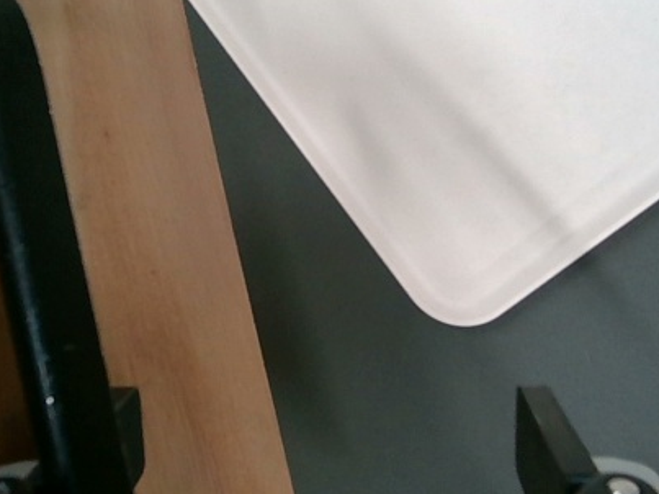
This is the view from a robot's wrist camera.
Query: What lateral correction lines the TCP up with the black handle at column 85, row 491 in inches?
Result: 1.5 left
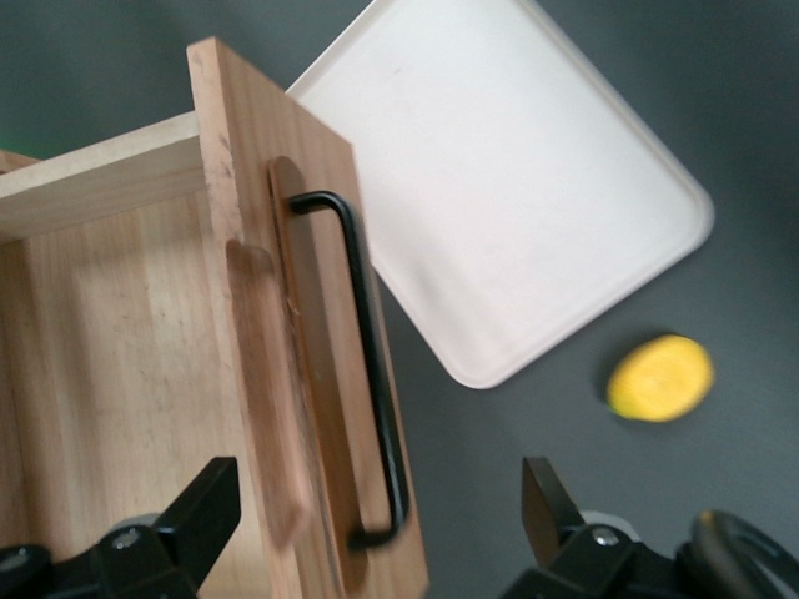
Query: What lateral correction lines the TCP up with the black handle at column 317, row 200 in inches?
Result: 1.2 left
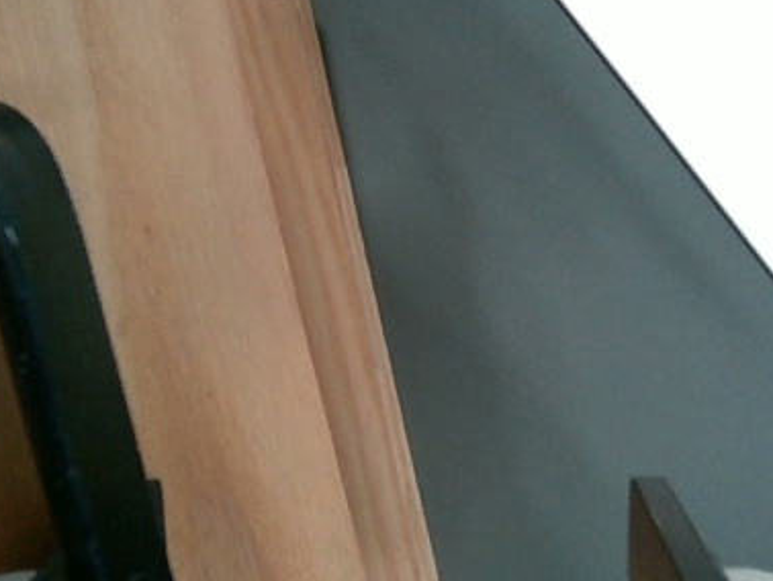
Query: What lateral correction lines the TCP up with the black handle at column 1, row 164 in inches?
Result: 2.0 left
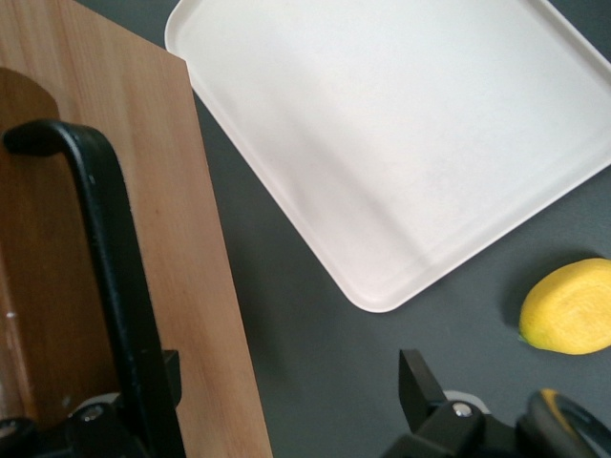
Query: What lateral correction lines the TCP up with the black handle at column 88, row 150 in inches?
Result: 2.1 left
